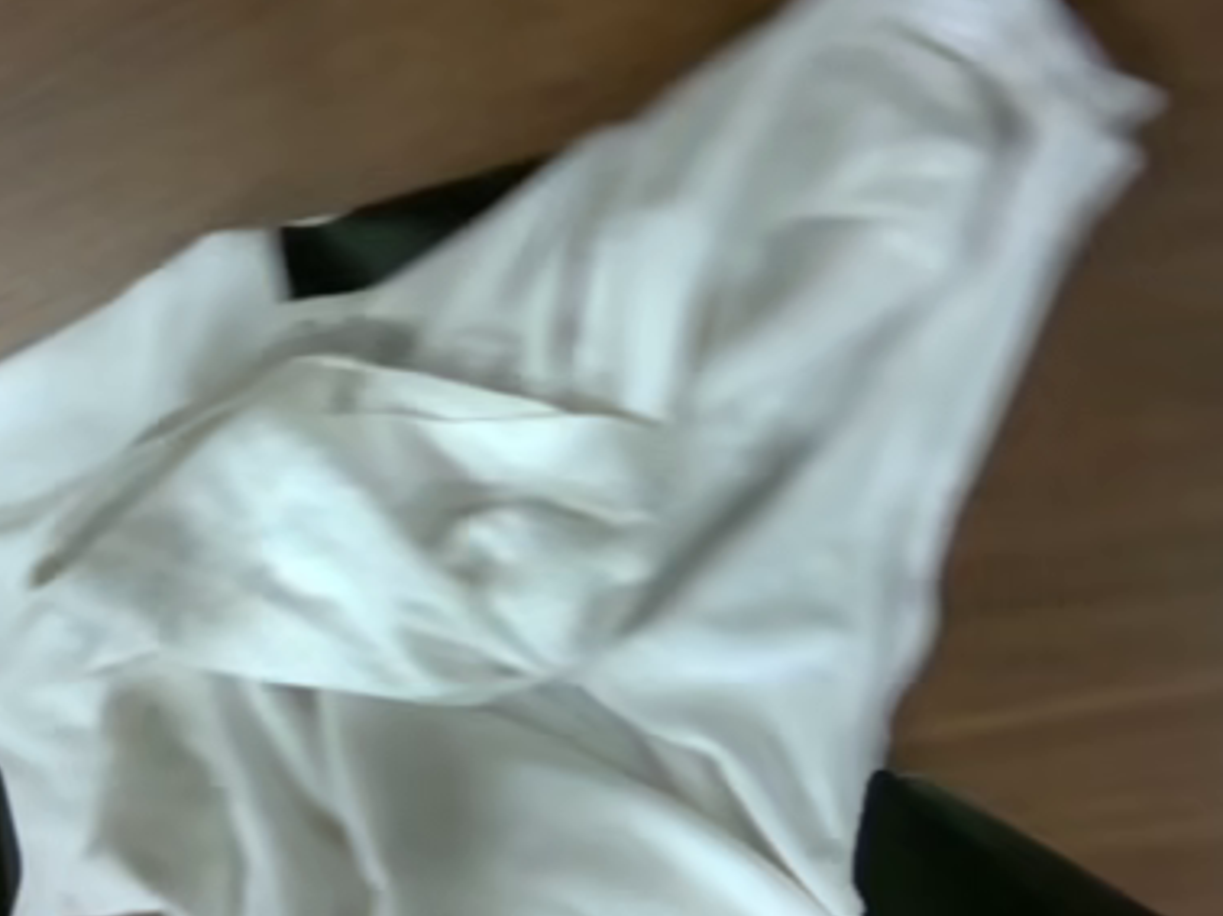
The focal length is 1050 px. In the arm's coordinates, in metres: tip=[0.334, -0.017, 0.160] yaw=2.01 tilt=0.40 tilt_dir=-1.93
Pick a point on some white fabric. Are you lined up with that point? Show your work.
White fabric: at (399, 587)
Going straight down, the gripper lands at: (649, 502)
Gap right in the picture ≈ -0.054 m
Gap up in the picture ≈ -0.020 m
Picture right, in the arm's axes = (cos(yaw), sin(yaw)) = (cos(2.01), sin(2.01)) = (-0.425, 0.905)
Picture up, in the arm's axes = (-sin(yaw), cos(yaw)) = (-0.905, -0.425)
Move = gap right × picture right + gap up × picture up = -0.054 × (-0.425, 0.905) + (-0.020) × (-0.905, -0.425) = (0.041, -0.040) m
Goal = tip + move = (0.334, -0.017) + (0.041, -0.040) = (0.375, -0.057) m
Length of the move = √(0.041² + (-0.040)²) = 0.057 m
Lined up (within 0.02 m)? 0.057 ≥ 0.02, so no
